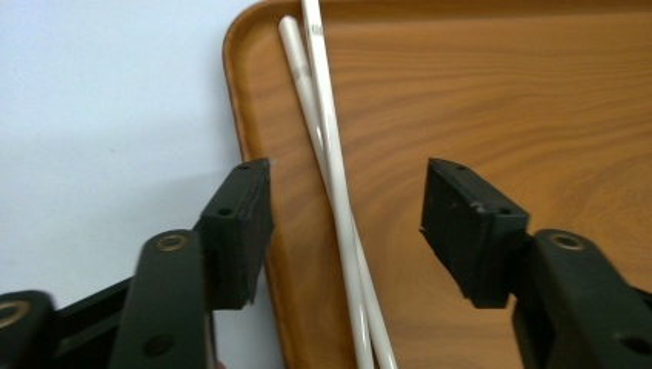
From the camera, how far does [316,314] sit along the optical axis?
11.8cm

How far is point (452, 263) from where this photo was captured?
0.283 feet

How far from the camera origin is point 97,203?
11.6 cm

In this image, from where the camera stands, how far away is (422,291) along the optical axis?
13.0 cm

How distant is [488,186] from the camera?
0.084 meters

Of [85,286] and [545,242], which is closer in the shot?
[545,242]

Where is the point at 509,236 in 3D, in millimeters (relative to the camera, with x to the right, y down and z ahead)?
(40, 11, 73)

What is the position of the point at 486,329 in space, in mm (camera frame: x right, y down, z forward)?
(63, 57, 131)

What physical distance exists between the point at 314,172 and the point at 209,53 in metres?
0.072

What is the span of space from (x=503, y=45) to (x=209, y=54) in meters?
0.158

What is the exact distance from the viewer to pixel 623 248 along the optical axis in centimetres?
15.9

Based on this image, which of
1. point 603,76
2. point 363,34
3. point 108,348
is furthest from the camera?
point 603,76

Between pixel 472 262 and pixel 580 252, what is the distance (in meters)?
0.021

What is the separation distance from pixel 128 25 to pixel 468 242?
0.517 ft

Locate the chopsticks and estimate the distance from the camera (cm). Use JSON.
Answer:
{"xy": [335, 185], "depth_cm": 12.9}

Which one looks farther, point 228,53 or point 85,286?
point 228,53

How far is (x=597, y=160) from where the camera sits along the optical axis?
174 millimetres

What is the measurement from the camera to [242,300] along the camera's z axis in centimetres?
7.6
